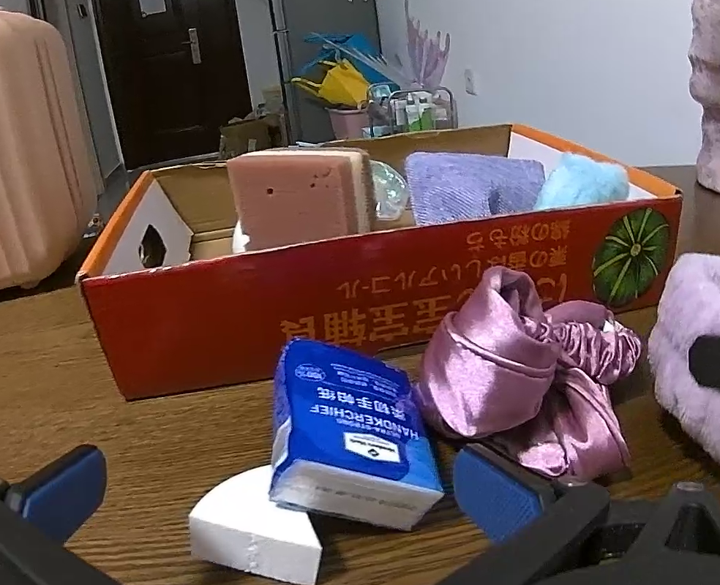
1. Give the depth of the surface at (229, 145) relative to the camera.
3.97 m
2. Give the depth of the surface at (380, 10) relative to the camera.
2.63 m
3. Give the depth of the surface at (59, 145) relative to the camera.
0.39 m
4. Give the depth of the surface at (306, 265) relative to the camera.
0.24 m
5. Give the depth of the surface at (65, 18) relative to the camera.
3.11 m
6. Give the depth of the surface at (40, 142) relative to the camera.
0.36 m
